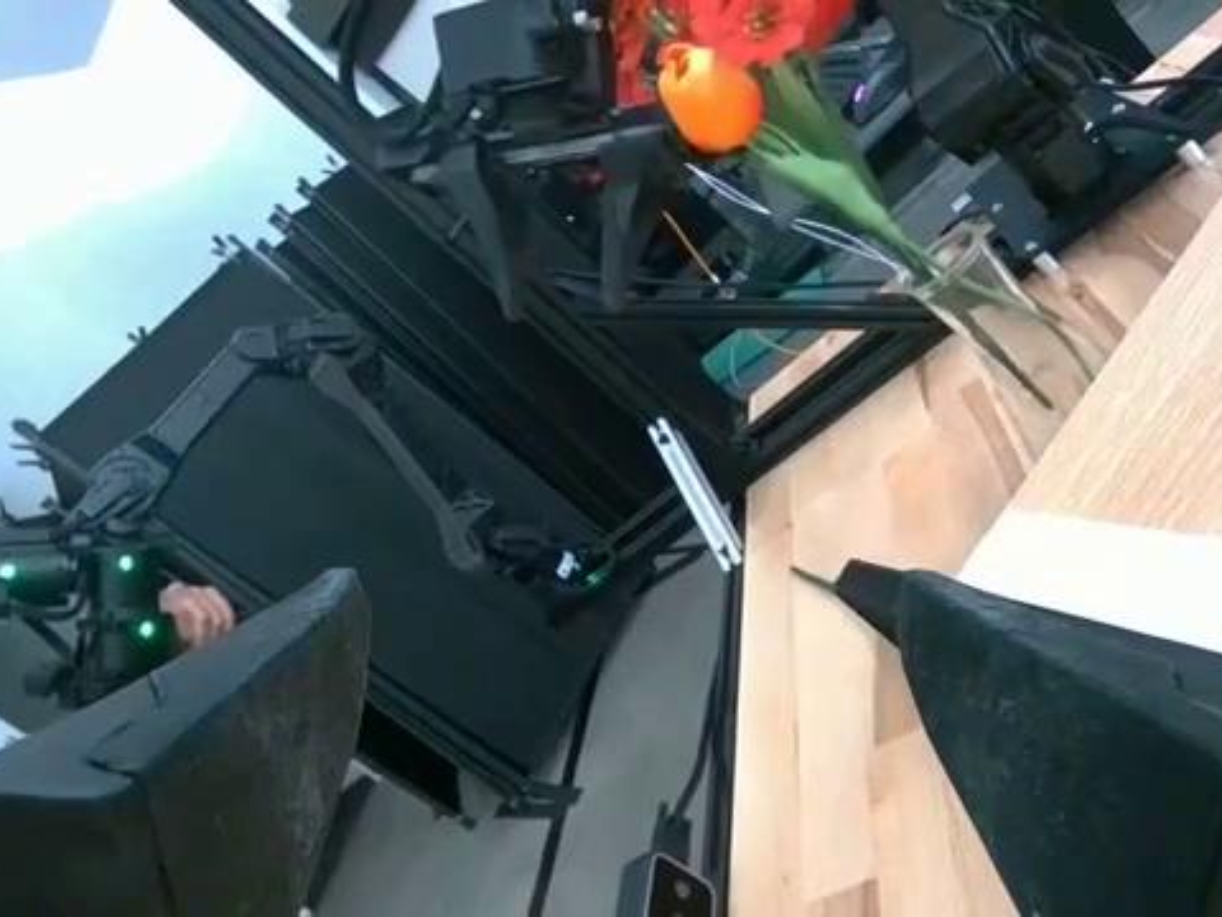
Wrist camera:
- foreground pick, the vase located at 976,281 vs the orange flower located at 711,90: the orange flower
